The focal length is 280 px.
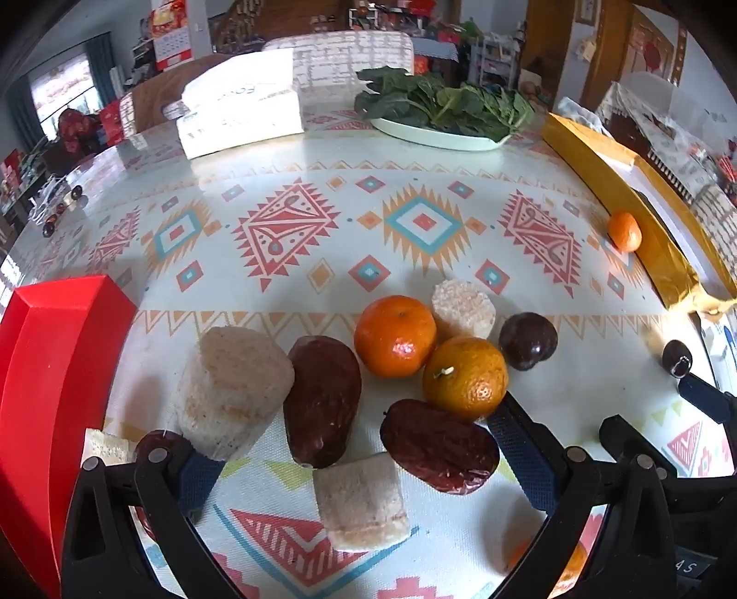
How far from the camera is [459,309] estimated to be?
4.67 inches

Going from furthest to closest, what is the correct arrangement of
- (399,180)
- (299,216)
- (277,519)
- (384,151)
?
(384,151) → (399,180) → (299,216) → (277,519)

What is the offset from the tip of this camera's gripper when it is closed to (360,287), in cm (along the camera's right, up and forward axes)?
(-0.3, 4.7, 1.7)

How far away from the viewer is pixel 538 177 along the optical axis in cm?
22.7

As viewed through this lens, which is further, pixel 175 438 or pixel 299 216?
pixel 299 216

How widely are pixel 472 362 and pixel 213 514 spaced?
0.405 feet

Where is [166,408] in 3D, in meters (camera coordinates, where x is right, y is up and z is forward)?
(-0.100, -0.049, 0.109)

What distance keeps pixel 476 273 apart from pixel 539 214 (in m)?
0.103

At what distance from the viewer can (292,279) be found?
5.95 inches

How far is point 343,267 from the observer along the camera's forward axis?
156 mm

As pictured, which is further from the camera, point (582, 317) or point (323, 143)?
point (323, 143)

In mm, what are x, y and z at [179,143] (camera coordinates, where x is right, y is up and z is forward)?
(-279, 247, 297)

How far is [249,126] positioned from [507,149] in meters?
0.286

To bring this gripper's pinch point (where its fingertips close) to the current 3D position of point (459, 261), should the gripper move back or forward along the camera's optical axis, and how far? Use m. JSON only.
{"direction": "forward", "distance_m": 0.028}

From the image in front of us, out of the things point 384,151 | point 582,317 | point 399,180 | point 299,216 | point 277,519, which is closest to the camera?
point 277,519

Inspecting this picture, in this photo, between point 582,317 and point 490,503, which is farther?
point 582,317

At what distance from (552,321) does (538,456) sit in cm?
9.7

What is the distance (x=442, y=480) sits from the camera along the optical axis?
78 mm

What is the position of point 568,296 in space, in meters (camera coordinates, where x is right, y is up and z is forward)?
(0.126, 0.009, 0.146)

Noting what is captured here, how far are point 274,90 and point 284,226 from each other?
0.621ft

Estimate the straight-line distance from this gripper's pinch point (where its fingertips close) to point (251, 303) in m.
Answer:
0.074

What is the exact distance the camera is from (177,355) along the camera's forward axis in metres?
0.125

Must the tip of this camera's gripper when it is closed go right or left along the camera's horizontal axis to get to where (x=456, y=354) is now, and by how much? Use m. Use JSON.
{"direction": "right", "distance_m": 0.031}

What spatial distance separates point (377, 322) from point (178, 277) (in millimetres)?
138

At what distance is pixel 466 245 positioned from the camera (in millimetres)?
166

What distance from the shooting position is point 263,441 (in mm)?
105

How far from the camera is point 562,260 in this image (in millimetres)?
163
